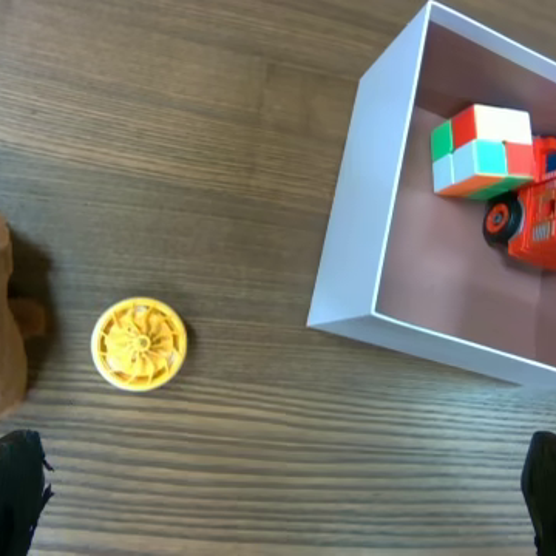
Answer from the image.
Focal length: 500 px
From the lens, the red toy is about thirteen inches away.
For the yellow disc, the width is two inches.
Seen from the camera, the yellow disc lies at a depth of eleven inches.
